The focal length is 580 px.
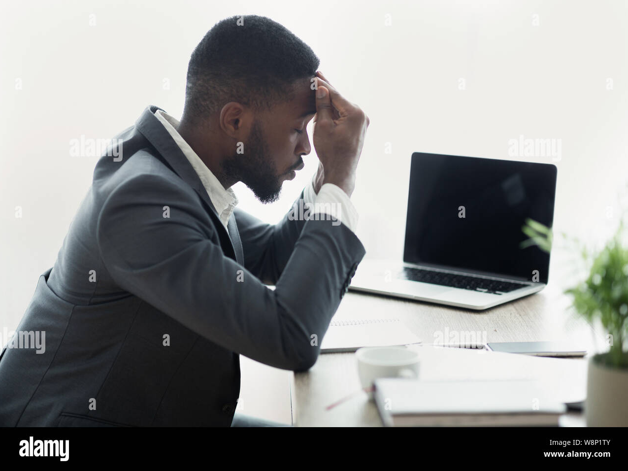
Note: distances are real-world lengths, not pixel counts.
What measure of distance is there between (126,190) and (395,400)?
46 centimetres

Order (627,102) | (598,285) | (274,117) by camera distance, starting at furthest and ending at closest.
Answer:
(627,102), (274,117), (598,285)

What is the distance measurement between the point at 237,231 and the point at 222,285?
0.54 m

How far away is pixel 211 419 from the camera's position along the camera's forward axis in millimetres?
962

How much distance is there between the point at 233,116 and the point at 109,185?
28 cm

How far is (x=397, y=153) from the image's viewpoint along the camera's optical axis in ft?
6.29

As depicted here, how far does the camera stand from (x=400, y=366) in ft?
2.37

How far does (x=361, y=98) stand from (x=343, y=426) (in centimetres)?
141

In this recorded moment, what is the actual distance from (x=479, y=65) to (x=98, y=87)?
4.13 ft

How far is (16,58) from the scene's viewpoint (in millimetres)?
1952

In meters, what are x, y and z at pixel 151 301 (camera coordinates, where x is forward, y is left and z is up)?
(0.81, 0.23, -0.09)

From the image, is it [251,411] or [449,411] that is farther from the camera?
[251,411]

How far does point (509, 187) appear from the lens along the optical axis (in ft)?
4.62

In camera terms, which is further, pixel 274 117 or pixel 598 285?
pixel 274 117

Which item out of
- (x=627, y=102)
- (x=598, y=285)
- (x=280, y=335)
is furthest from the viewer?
(x=627, y=102)

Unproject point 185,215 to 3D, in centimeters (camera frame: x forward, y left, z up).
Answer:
(84, 19, 3)

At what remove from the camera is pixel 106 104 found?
6.40ft

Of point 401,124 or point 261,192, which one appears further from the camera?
point 401,124

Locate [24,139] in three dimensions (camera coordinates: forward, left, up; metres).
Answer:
(2.00, 1.00, 0.33)

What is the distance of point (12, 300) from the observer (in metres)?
2.12

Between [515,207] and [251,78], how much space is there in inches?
28.8

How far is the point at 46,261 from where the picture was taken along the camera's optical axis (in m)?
2.08

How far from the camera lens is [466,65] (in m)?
1.87
